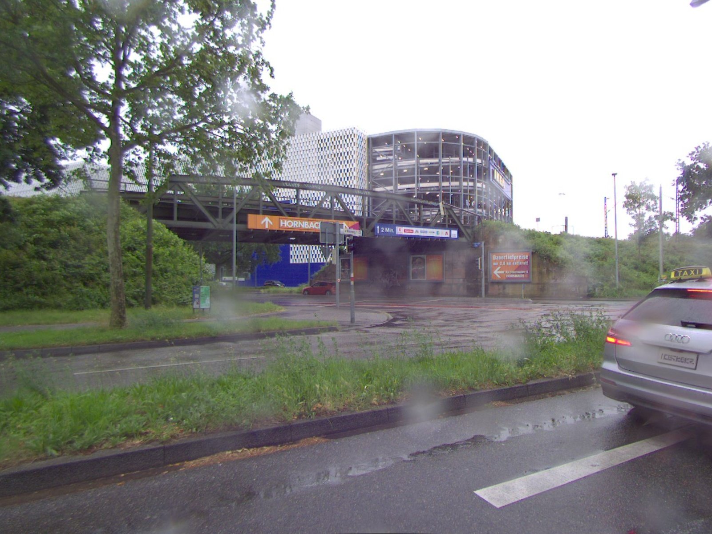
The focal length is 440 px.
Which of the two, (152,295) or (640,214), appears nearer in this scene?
(152,295)

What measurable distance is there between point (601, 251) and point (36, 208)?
148 ft

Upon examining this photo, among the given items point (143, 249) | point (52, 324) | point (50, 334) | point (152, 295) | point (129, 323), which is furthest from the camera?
point (152, 295)

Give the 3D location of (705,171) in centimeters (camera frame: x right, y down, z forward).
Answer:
(4389, -1159, 5211)

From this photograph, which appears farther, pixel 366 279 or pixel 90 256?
pixel 366 279

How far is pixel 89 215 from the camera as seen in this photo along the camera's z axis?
1033 inches

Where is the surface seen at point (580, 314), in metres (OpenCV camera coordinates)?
(4.37, 0.89, 8.24)

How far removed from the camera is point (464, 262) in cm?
4188

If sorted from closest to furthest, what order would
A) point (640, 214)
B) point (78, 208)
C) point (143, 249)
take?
point (143, 249) → point (78, 208) → point (640, 214)

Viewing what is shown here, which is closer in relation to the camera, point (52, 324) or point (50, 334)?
point (50, 334)

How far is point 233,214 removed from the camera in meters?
33.7

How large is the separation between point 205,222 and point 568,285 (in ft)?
98.6

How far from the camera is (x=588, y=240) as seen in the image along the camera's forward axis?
46556mm

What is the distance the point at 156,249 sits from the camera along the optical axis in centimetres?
2451

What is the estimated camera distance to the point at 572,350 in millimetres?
6221

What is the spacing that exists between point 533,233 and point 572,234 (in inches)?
347

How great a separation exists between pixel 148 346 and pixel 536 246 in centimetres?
3532

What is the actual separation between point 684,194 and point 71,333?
70301 mm

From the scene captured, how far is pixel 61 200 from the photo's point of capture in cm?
2681

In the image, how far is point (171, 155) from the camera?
1427 centimetres

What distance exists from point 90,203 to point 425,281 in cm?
2850

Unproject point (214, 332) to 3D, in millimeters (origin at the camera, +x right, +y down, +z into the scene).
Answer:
(-3683, 1662, 11794)

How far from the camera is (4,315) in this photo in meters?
16.3
